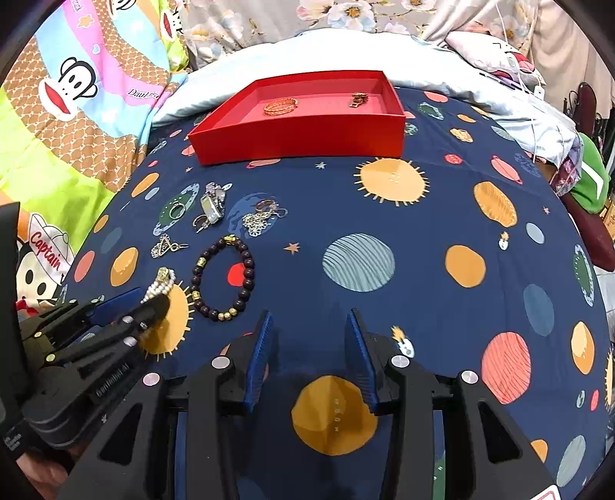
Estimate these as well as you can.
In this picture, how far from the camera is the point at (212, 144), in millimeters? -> It's 236 millimeters away.
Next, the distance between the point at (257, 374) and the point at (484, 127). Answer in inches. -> Around 17.4 inches, point to point.
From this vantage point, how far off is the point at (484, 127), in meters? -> Close to 0.265 meters.
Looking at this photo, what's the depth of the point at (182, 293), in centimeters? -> About 16.9 centimeters.
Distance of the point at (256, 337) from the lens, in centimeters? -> About 9.5 centimeters.
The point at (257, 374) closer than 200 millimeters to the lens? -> Yes
